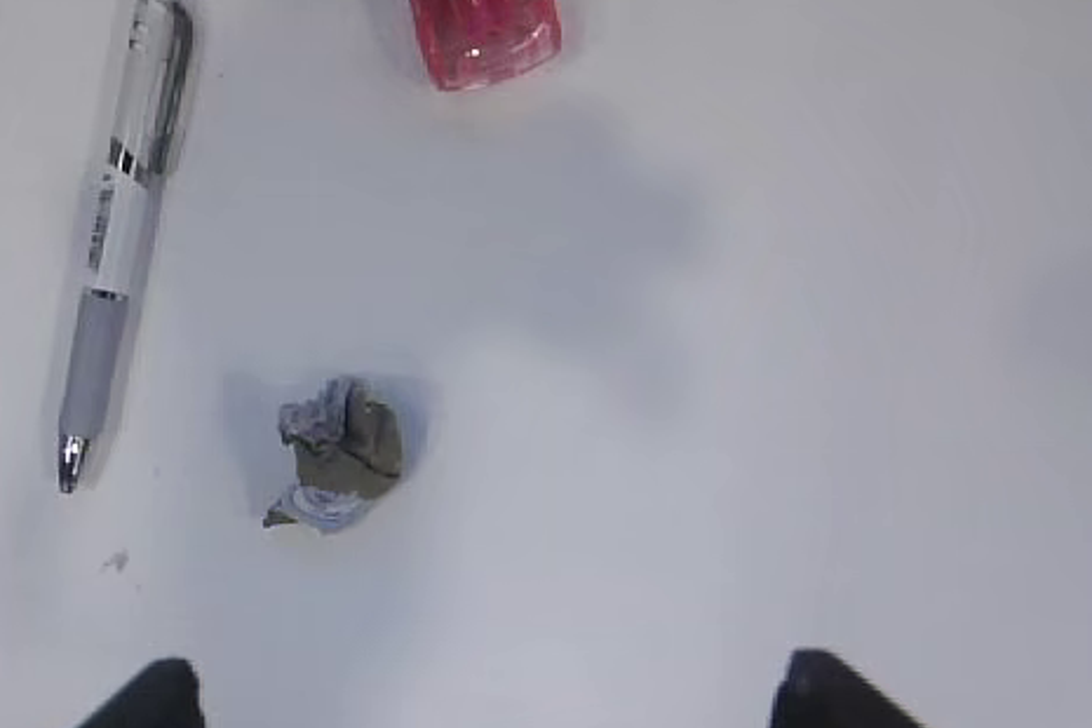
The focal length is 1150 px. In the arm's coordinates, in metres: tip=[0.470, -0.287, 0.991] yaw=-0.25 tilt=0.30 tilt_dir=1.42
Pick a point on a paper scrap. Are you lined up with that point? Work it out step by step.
Paper scrap: pixel (341, 454)
Spot straight below the gripper: (488, 442)
Gap right in the image ≈ -0.038 m
Gap up in the image ≈ 0.001 m
Image right, in the arm's axes = (cos(yaw), sin(yaw)) = (cos(-0.25), sin(-0.25)) = (0.969, -0.247)
Image up, in the arm's axes = (-sin(yaw), cos(yaw)) = (0.247, 0.969)
Move = gap right × image right + gap up × image up = -0.038 × (0.969, -0.247) + 0.001 × (0.247, 0.969) = (-0.037, 0.010) m
Goal = tip + move = (0.470, -0.287) + (-0.037, 0.010) = (0.433, -0.277) m
Distance to move = √((-0.037)² + 0.010²) = 0.038 m
Lined up (within 0.02 m)? 0.038 ≥ 0.02, so no
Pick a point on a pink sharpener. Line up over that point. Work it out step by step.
Pink sharpener: pixel (487, 3)
Spot straight below the gripper: (488, 442)
Gap right in the image ≈ -0.001 m
Gap up in the image ≈ 0.116 m
Image right, in the arm's axes = (cos(yaw), sin(yaw)) = (cos(-0.25), sin(-0.25)) = (0.969, -0.247)
Image up, in the arm's axes = (-sin(yaw), cos(yaw)) = (0.247, 0.969)
Move = gap right × image right + gap up × image up = -0.001 × (0.969, -0.247) + 0.116 × (0.247, 0.969) = (0.028, 0.113) m
Goal = tip + move = (0.470, -0.287) + (0.028, 0.113) = (0.498, -0.174) m
Distance to move = √(0.028² + 0.113²) = 0.116 m
Lined up already (within 0.02 m)? 0.116 ≥ 0.02, so no
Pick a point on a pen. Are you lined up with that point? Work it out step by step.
Pen: pixel (120, 233)
Spot straight below the gripper: (488, 442)
Gap right in the image ≈ -0.099 m
Gap up in the image ≈ 0.057 m
Image right, in the arm's axes = (cos(yaw), sin(yaw)) = (cos(-0.25), sin(-0.25)) = (0.969, -0.247)
Image up, in the arm's axes = (-sin(yaw), cos(yaw)) = (0.247, 0.969)
Move = gap right × image right + gap up × image up = -0.099 × (0.969, -0.247) + 0.057 × (0.247, 0.969) = (-0.082, 0.080) m
Goal = tip + move = (0.470, -0.287) + (-0.082, 0.080) = (0.388, -0.207) m
Distance to move = √((-0.082)² + 0.080²) = 0.115 m
Lined up (within 0.02 m)? 0.115 ≥ 0.02, so no
